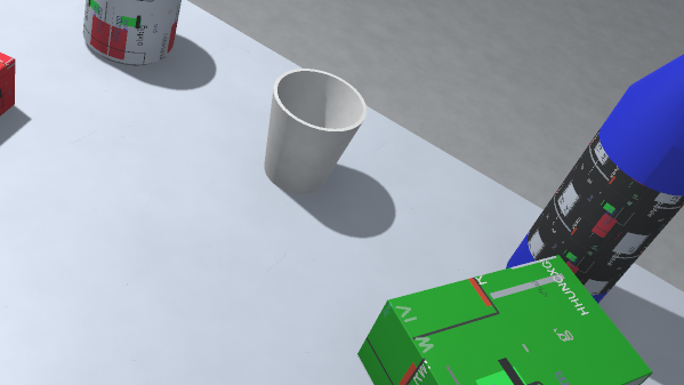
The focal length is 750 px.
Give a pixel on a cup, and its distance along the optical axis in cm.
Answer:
(305,144), 56.0 cm

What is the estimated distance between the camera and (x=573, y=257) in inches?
21.58

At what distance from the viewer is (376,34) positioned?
2.01 meters

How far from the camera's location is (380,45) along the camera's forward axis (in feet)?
6.49

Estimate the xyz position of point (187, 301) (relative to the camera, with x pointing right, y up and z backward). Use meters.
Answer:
(-0.104, -0.073, -0.505)

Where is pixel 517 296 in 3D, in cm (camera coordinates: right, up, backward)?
(11.9, -7.0, -51.0)

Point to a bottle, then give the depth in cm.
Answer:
(662, 138), 47.0 cm

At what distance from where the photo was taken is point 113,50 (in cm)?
64.0

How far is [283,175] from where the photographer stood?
0.59m

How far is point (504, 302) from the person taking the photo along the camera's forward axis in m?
0.50

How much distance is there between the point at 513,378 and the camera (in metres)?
0.46

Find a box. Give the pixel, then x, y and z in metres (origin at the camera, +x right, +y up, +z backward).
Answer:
[499,360], at (0.097, -0.104, -0.466)

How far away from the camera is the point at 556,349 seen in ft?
1.60
